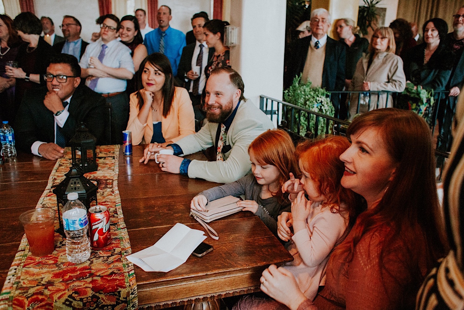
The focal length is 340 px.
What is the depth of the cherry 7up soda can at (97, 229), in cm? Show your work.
Edge pixels: (97, 205), (102, 247)
Physical size ≈ 14.0 cm
Apparent size = √((102 - 97)² + (247 - 205)²) = 42 px
Distance = focal length × physical size / apparent size = 340 × 14.0 / 42 = 113.3 cm
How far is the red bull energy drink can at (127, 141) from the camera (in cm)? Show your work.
Edge pixels: (126, 130), (128, 155)
Physical size ≈ 17.0 cm
Apparent size = √((128 - 126)² + (155 - 130)²) = 25 px
Distance = focal length × physical size / apparent size = 340 × 17.0 / 25 = 231.2 cm
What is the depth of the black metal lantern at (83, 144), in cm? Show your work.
Edge pixels: (82, 122), (84, 172)
Physical size ≈ 27.9 cm
Apparent size = √((84 - 82)² + (172 - 122)²) = 50 px
Distance = focal length × physical size / apparent size = 340 × 27.9 / 50 = 189.7 cm
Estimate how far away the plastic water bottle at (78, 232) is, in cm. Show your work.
Edge pixels: (72, 192), (79, 262)
Physical size ≈ 22.2 cm
Apparent size = √((79 - 72)² + (262 - 192)²) = 70 px
Distance = focal length × physical size / apparent size = 340 × 22.2 / 70 = 107.8 cm
